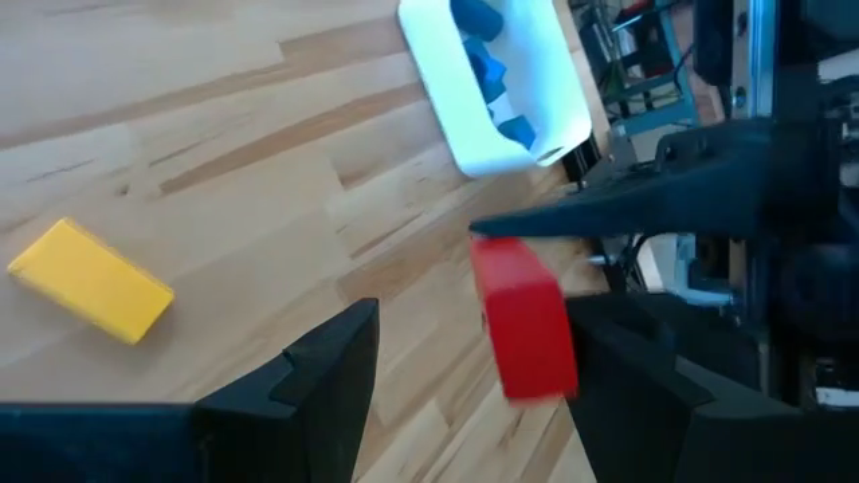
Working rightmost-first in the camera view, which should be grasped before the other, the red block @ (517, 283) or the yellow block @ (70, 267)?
The red block

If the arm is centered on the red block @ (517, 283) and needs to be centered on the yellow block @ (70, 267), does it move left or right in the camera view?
Left

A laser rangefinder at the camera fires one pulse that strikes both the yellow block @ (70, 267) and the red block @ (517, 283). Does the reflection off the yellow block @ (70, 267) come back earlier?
No

